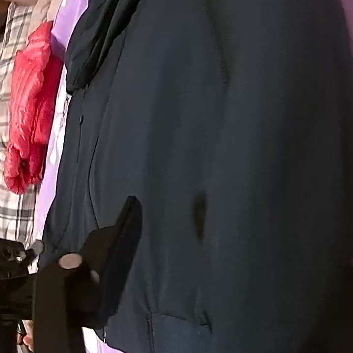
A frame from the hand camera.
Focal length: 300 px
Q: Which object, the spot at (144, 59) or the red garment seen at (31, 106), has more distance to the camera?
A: the red garment seen at (31, 106)
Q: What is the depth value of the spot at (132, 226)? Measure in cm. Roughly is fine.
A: around 11 cm
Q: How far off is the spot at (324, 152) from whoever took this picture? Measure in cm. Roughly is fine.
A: around 7 cm
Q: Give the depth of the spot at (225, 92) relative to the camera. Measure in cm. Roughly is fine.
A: around 13 cm
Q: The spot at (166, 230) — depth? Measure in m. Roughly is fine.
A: around 0.16 m
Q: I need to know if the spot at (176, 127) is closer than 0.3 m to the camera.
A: yes
